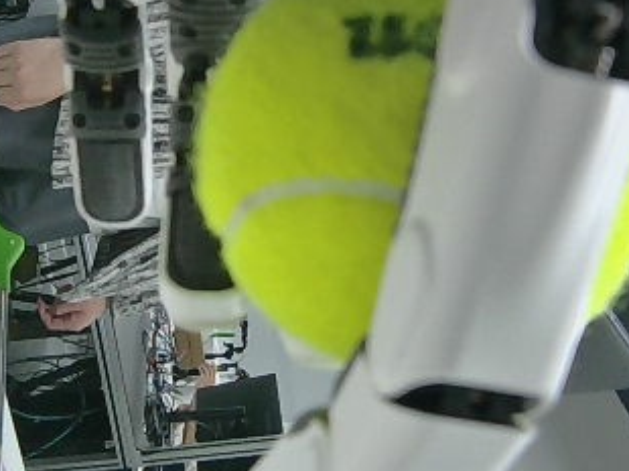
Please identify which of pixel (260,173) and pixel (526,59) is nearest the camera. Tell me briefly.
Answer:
Of the two, pixel (260,173) and pixel (526,59), the one nearest the camera is pixel (526,59).
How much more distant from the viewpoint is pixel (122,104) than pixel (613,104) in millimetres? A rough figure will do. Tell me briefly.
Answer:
Subtracting the depth of pixel (613,104) from that of pixel (122,104) gives 101 millimeters.
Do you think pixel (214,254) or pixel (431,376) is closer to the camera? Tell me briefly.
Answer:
Of pixel (214,254) and pixel (431,376), the lower depth value goes to pixel (431,376).
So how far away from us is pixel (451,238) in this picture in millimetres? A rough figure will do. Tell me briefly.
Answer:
The distance from the camera to pixel (451,238) is 84 millimeters.
